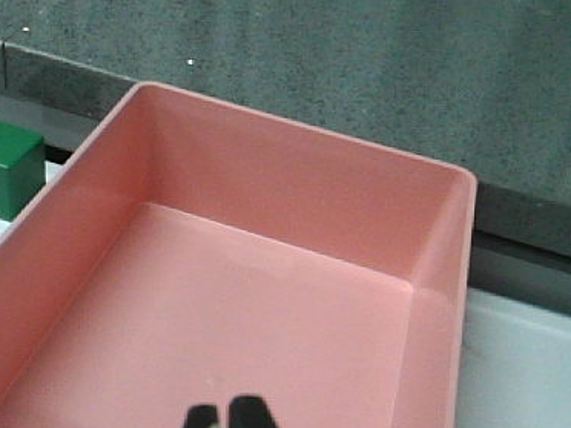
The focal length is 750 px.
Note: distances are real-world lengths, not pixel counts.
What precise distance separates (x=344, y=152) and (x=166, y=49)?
0.562 ft

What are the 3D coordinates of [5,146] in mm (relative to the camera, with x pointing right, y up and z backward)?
(-199, 48, -526)

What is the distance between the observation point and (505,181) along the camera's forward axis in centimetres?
52.5

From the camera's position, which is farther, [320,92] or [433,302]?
[320,92]

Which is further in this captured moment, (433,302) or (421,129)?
(421,129)

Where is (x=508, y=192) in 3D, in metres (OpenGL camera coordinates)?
(0.148, 0.014, -0.521)

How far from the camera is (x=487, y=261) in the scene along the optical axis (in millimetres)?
568

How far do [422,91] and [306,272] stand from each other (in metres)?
0.177

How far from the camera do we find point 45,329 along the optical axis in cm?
44.9

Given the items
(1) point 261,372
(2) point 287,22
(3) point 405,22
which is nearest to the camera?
(1) point 261,372

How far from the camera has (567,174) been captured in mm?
550

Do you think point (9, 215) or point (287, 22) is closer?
point (9, 215)

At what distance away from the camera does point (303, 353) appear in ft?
1.596

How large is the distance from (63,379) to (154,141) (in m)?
0.192

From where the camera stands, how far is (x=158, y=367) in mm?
452

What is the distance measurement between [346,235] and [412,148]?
77 millimetres

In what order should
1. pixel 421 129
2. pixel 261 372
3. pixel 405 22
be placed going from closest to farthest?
pixel 261 372
pixel 421 129
pixel 405 22

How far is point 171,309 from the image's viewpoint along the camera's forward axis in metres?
0.492

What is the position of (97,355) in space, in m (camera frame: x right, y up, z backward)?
(-0.114, -0.086, -0.449)

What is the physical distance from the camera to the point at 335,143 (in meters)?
0.513

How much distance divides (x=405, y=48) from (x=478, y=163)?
0.567ft

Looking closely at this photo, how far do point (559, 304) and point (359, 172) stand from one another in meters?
0.185

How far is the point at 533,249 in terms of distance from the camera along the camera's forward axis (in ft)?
1.815
